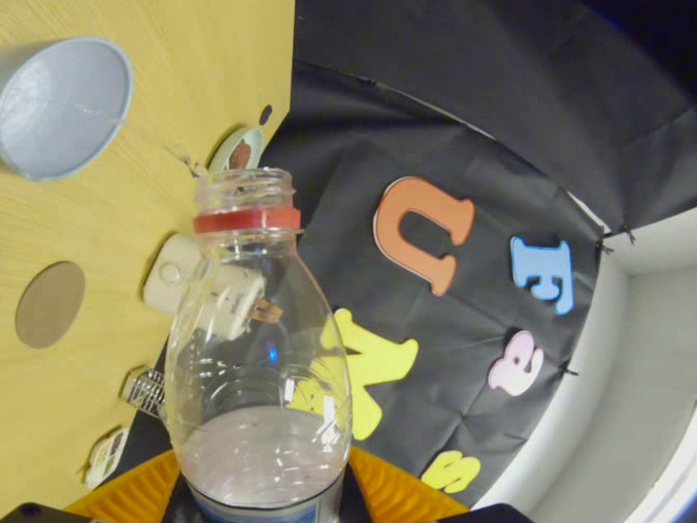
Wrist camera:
distance camera to point [511, 132]: 91.6cm.
camera-to-cup @ [52, 109] distance: 8.6cm.
closer to viewer the bottle @ [257, 376] vs point [311, 122]: The bottle @ [257, 376].
the coaster @ [48, 304] camera depth: 23.3cm.
